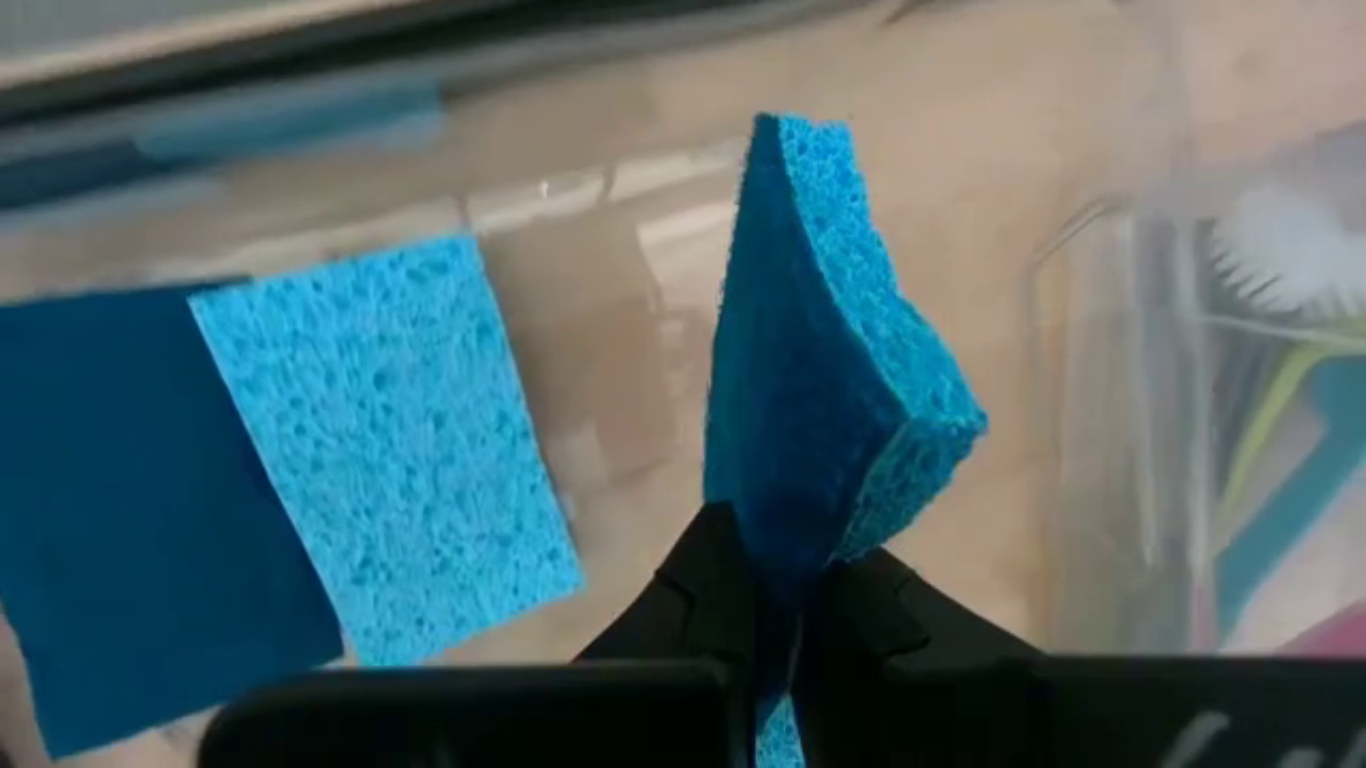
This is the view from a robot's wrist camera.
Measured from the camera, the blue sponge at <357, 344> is 15.6 cm away.
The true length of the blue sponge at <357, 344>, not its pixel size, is 9.7 cm.
